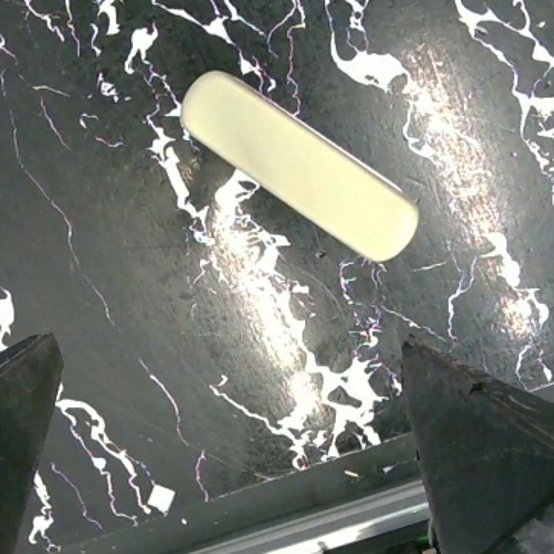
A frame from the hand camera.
Input: The pale cream rounded bar at column 334, row 191 within 2 inches of the fingers' ends? Answer yes or no.
Output: no
